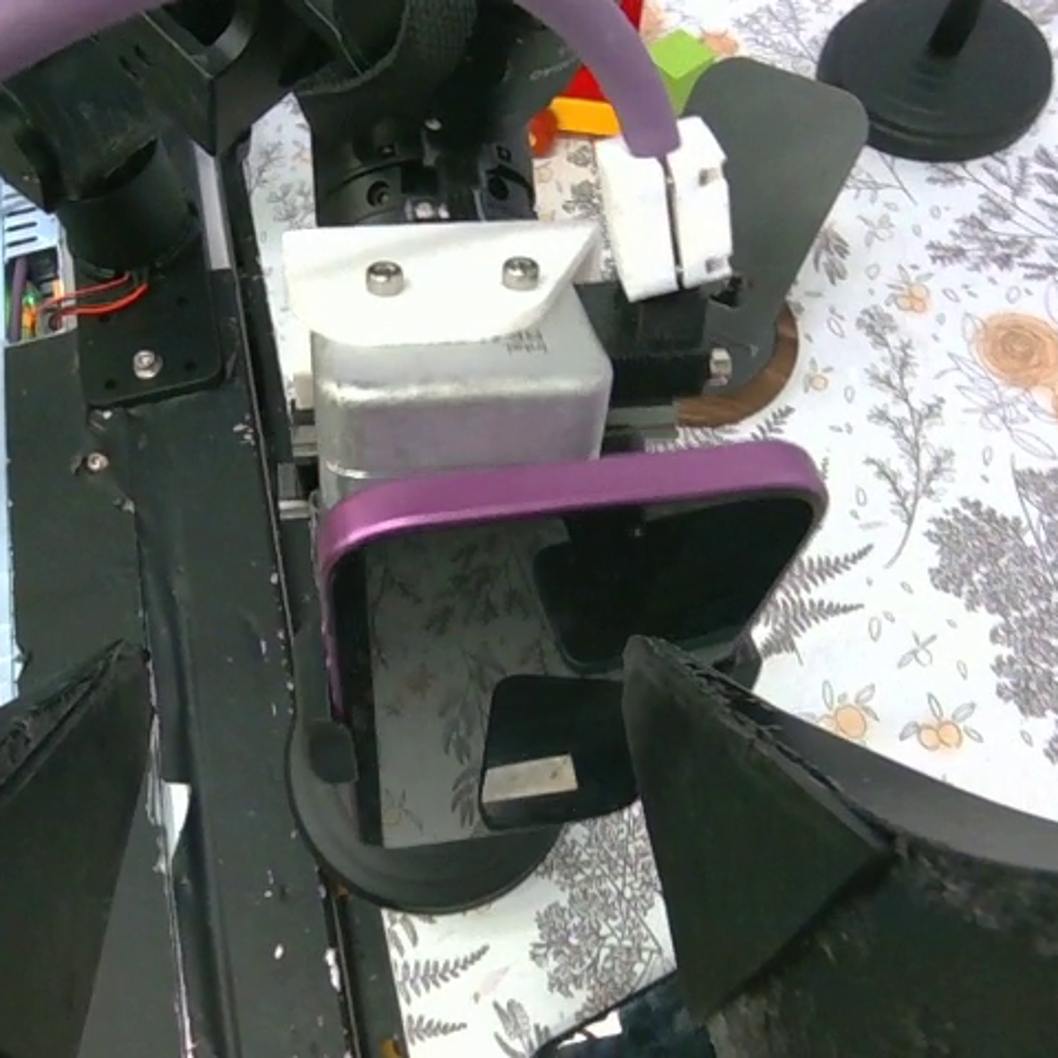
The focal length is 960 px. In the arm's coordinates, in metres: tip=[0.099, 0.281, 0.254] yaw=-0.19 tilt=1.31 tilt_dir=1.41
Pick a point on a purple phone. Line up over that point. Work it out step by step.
Purple phone: at (494, 571)
Going straight down, the gripper lands at: (385, 656)
Offset right in the image ≈ 0.017 m
Offset up in the image ≈ 0.006 m
Image right, in the arm's axes = (cos(yaw), sin(yaw)) = (cos(-0.19), sin(-0.19)) = (0.982, -0.189)
Image up, in the arm's axes = (-sin(yaw), cos(yaw)) = (0.189, 0.982)
Move = offset right × image right + offset up × image up = 0.017 × (0.982, -0.189) + 0.006 × (0.189, 0.982) = (0.018, 0.003) m
Target = tip + move = (0.099, 0.281) + (0.018, 0.003) = (0.117, 0.284) m
Distance to move = √(0.018² + 0.003²) = 0.018 m
Already lined up (within 0.02 m)? 0.018 < 0.02, so yes
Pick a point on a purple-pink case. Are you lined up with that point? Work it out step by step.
Purple-pink case: at (761, 472)
Going straight down, the gripper lands at: (385, 656)
Offset right in the image ≈ 0.054 m
Offset up in the image ≈ 0.015 m
Image right, in the arm's axes = (cos(yaw), sin(yaw)) = (cos(-0.19), sin(-0.19)) = (0.982, -0.189)
Image up, in the arm's axes = (-sin(yaw), cos(yaw)) = (0.189, 0.982)
Move = offset right × image right + offset up × image up = 0.054 × (0.982, -0.189) + 0.015 × (0.189, 0.982) = (0.056, 0.005) m
Target = tip + move = (0.099, 0.281) + (0.056, 0.005) = (0.155, 0.286) m
Distance to move = √(0.056² + 0.005²) = 0.056 m
Lined up (within 0.02 m)? 0.056 ≥ 0.02, so no
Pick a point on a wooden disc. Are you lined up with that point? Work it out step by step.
Wooden disc: at (761, 391)
Going straight down, the gripper lands at: (385, 656)
Offset right in the image ≈ 0.144 m
Offset up in the image ≈ 0.196 m
Image right, in the arm's axes = (cos(yaw), sin(yaw)) = (cos(-0.19), sin(-0.19)) = (0.982, -0.189)
Image up, in the arm's axes = (-sin(yaw), cos(yaw)) = (0.189, 0.982)
Move = offset right × image right + offset up × image up = 0.144 × (0.982, -0.189) + 0.196 × (0.189, 0.982) = (0.178, 0.165) m
Target = tip + move = (0.099, 0.281) + (0.178, 0.165) = (0.277, 0.446) m
Distance to move = √(0.178² + 0.165²) = 0.243 m
Lined up (within 0.02 m)? 0.243 ≥ 0.02, so no
